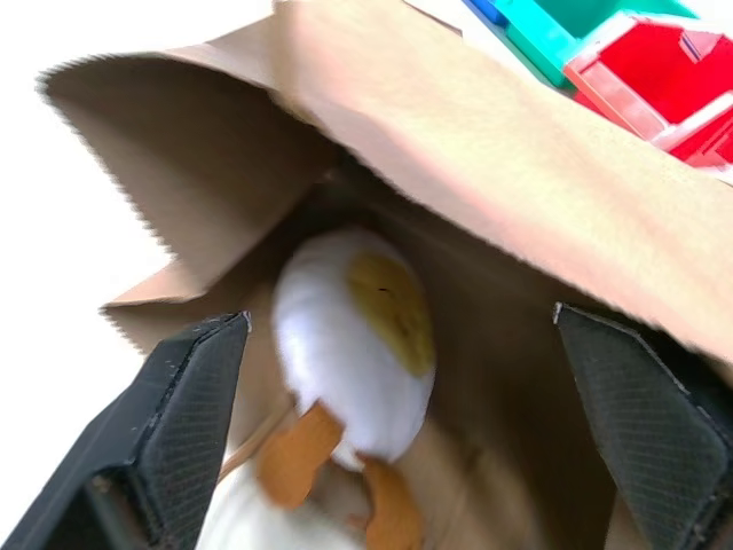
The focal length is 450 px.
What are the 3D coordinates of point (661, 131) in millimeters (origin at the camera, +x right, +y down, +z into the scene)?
(213, -102, 317)

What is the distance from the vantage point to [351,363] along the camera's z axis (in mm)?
147

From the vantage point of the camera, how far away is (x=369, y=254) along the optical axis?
0.574 feet

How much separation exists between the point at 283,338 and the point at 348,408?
3.1 centimetres

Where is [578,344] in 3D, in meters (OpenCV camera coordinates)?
(0.044, 0.014, 0.091)

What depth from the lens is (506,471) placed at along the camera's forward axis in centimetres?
16.2

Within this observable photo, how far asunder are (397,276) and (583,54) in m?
0.289

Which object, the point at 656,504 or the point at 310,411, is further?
the point at 310,411

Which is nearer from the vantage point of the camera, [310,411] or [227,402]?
[227,402]

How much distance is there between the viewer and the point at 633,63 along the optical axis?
36.9 centimetres

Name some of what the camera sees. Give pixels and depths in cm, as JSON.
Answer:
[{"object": "white egg plush toy", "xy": [338, 350], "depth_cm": 14.8}]

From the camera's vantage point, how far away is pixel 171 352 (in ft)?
0.241

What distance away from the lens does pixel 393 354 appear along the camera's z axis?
0.508ft

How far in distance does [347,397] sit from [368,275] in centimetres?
4.7

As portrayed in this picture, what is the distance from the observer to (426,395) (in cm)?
15.8

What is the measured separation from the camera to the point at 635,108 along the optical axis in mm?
327

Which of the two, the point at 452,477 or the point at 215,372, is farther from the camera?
the point at 452,477

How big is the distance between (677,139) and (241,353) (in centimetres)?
34.6
